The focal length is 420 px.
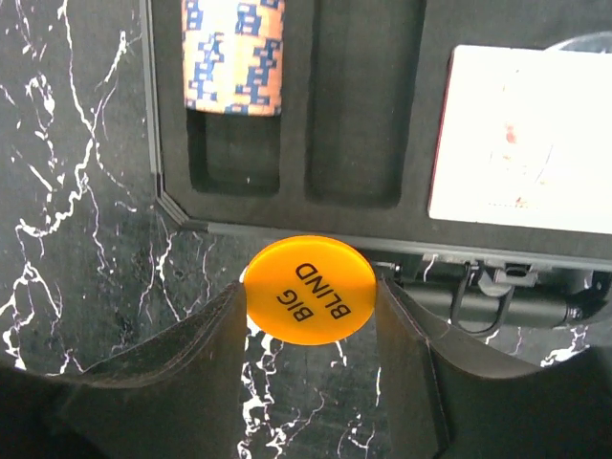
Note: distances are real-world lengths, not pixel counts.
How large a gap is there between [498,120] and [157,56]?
135 millimetres

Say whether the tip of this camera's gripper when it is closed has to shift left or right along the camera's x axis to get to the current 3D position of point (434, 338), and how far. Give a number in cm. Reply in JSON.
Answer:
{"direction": "right", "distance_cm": 2.5}

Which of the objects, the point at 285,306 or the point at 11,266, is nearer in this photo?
the point at 285,306

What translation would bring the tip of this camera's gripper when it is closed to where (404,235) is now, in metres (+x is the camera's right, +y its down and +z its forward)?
(0.040, -0.018, 0.030)

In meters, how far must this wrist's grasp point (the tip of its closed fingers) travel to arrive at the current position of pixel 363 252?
0.053

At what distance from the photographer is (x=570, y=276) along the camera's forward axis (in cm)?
21.8

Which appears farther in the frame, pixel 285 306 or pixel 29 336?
pixel 29 336

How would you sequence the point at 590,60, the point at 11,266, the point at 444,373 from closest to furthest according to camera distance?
1. the point at 444,373
2. the point at 590,60
3. the point at 11,266

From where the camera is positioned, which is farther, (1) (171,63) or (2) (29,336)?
(2) (29,336)

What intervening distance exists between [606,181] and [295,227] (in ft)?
0.407

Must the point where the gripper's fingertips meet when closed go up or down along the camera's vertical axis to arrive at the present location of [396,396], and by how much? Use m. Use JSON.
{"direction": "down", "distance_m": 0.021}

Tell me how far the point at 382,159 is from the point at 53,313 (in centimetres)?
24.2

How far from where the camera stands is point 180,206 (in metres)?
0.189

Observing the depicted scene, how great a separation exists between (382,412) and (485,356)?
0.748ft

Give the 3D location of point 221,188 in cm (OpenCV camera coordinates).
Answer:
(-3.9, -1.9, 19.1)

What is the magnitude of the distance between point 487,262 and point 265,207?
10.1 cm

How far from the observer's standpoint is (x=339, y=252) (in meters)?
0.138

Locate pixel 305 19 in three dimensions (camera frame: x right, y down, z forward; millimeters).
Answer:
(0, -79, 156)

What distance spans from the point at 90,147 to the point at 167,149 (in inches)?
3.38

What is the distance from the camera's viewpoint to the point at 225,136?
19.5 centimetres

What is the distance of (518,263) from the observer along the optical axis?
7.08 inches

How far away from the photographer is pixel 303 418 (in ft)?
0.948

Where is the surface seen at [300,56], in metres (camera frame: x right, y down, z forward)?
(-0.002, -0.067, 0.161)

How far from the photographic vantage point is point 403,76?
176mm

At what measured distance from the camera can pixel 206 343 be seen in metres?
0.086

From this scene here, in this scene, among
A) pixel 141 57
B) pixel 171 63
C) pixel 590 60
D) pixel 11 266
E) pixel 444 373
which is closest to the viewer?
pixel 444 373

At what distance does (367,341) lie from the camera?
0.262 meters
